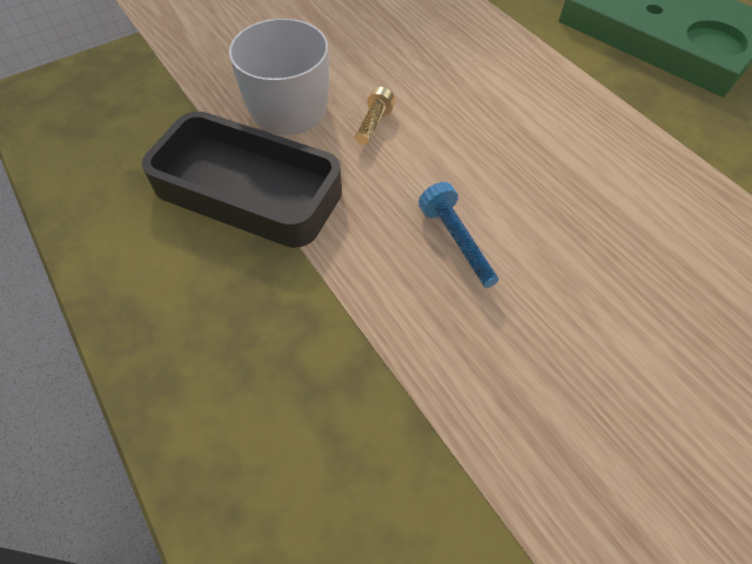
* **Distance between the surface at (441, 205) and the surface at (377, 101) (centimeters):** 8.1 cm
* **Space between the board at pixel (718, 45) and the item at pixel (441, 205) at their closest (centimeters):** 17.2 cm
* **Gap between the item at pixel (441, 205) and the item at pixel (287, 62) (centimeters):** 8.1 cm
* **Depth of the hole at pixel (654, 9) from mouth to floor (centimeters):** 0.5 cm
